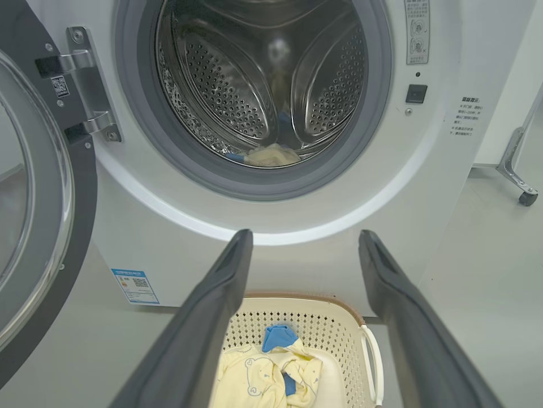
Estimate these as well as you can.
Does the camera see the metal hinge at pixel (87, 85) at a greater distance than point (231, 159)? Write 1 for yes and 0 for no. 0
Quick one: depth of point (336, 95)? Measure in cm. Somewhere near 35.1 centimeters.
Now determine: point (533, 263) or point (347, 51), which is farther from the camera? Looks like point (533, 263).
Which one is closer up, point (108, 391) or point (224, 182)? Should be point (224, 182).
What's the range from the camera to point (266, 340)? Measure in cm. Point (266, 340) sits about 52.7 centimeters away.
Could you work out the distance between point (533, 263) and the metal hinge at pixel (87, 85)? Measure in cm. ~104.6 centimeters
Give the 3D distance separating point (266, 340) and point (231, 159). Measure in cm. Somewhere around 33.7 centimeters.
